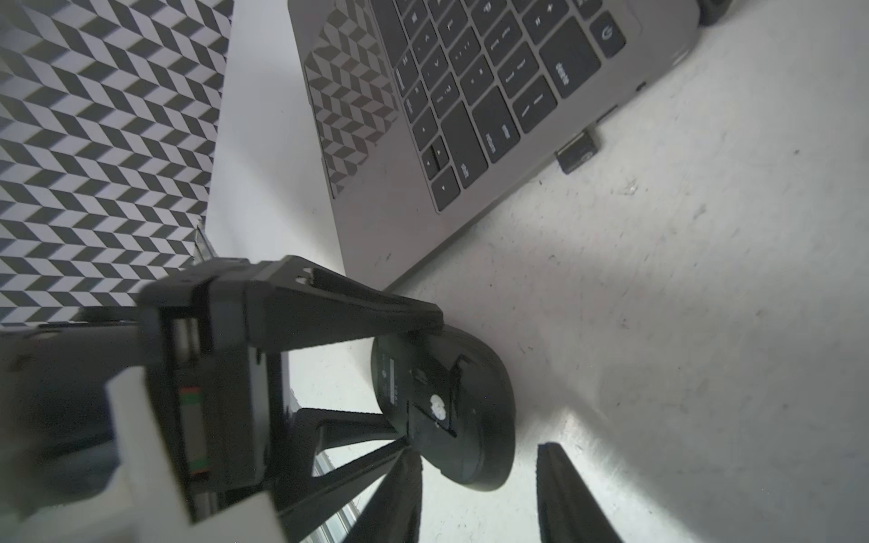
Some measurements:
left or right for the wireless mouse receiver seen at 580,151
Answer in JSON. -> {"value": "right"}
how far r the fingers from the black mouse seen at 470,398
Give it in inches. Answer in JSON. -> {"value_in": 1.3}
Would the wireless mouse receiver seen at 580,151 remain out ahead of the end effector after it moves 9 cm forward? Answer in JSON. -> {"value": false}
